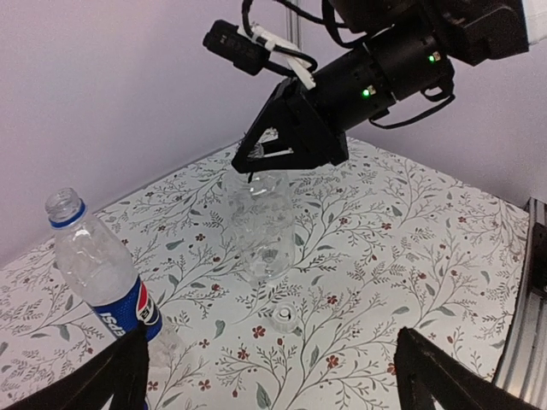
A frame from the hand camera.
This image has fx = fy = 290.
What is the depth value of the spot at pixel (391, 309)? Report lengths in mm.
That's 339 millimetres.
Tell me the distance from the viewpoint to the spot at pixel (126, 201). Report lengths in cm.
56.6 centimetres, roughly.
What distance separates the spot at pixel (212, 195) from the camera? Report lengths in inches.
22.3 inches or so.
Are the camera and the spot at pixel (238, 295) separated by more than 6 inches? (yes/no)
Yes.
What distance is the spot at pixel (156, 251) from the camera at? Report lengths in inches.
Depth: 17.6 inches.
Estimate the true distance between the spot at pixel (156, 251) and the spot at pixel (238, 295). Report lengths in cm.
Looks like 16.6 centimetres.
